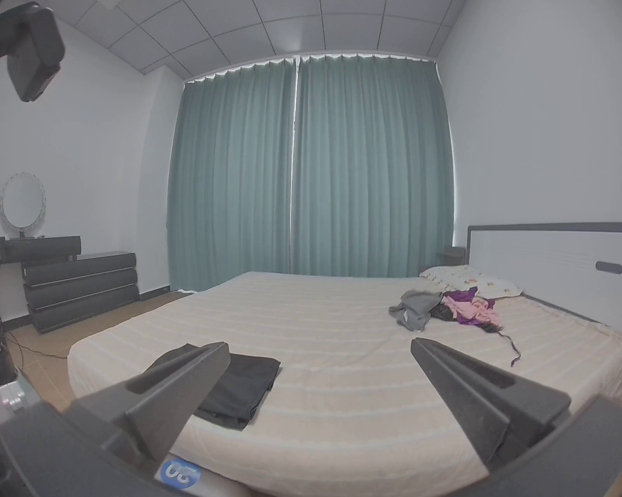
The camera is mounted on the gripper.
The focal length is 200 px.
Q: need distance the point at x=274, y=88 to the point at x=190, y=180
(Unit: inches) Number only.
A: 57.5
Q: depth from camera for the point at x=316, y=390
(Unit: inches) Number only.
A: 16.1
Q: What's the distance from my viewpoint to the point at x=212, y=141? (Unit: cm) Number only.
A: 205.3
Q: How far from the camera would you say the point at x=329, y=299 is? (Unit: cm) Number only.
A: 107.8
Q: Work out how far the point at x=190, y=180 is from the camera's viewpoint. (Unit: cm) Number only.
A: 213.1
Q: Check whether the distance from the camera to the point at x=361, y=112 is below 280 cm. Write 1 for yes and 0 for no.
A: 1
